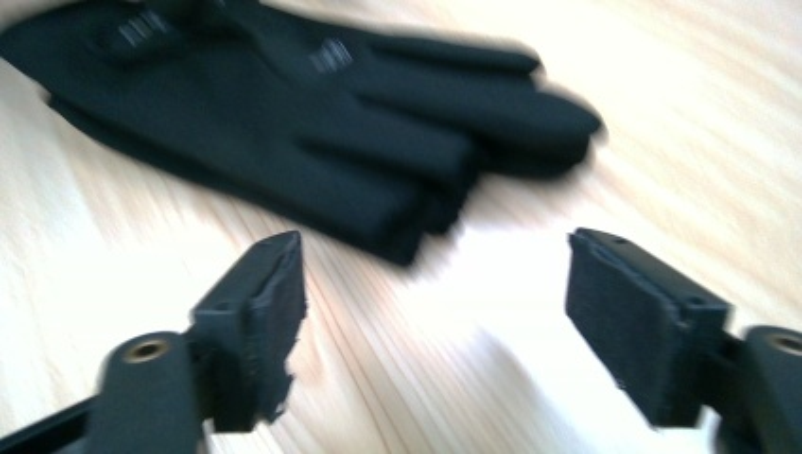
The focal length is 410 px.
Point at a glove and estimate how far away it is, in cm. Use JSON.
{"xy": [343, 123], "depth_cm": 14.4}
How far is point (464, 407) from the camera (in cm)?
11.8
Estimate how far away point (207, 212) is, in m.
0.153
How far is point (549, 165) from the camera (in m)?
0.152
